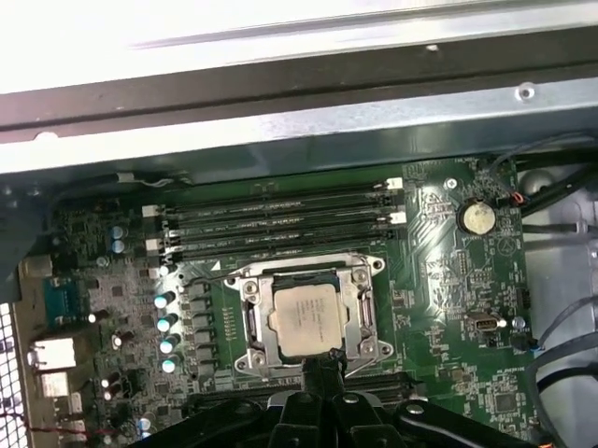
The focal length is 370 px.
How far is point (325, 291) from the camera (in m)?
0.23
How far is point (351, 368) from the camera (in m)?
0.24
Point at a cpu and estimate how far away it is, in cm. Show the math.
Location: (306, 319)
Edges: (269, 324), (342, 317)
Span in pixels = √((342 - 269)² + (324 - 317)²) = 73 px
Real span ≈ 4.6 cm
Distance = focal length · real span / span in pixels = 370 · 4.6 / 73 = 23.3 cm
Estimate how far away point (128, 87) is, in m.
0.09
